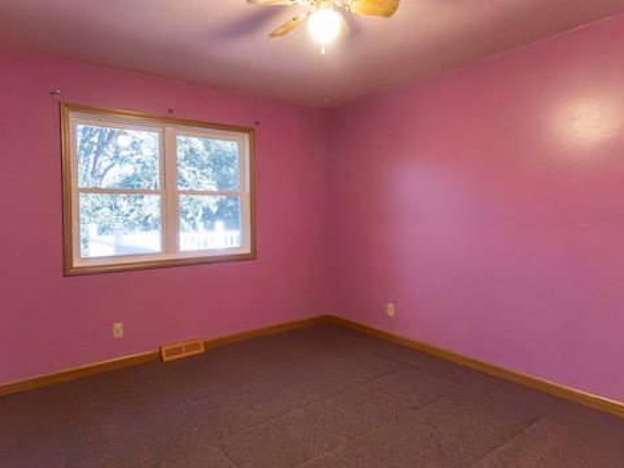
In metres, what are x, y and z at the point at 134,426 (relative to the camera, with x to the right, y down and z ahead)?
(-1.08, 1.16, 2.20)

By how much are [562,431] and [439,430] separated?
27.3 inches

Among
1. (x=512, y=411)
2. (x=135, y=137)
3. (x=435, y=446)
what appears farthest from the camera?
(x=135, y=137)

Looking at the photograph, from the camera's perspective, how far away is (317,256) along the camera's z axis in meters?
4.39

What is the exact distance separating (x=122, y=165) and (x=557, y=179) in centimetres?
331

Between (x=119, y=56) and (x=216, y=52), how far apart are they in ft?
2.39

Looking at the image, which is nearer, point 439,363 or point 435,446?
point 435,446

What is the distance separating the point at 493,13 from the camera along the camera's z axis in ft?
7.62

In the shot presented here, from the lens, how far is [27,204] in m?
2.52

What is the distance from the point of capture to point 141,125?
10.0 ft

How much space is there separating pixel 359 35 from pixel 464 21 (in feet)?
2.09

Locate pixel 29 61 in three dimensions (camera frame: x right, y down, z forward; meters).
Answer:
(-2.06, -1.26, 2.46)

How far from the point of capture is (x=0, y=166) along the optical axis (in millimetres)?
2399

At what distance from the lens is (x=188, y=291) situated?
11.1 ft

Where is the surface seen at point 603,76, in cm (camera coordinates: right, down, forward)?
(181, -100, 253)

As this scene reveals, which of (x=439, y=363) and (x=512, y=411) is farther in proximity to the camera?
(x=439, y=363)

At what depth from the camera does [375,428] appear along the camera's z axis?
2.30 meters

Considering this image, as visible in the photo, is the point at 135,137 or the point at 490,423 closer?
the point at 490,423

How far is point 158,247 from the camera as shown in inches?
128

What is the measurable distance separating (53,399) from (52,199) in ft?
4.70

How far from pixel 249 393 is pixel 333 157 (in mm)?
2716

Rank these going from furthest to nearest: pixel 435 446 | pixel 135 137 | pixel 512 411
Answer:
pixel 135 137 > pixel 512 411 > pixel 435 446

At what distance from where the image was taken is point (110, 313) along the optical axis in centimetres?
294
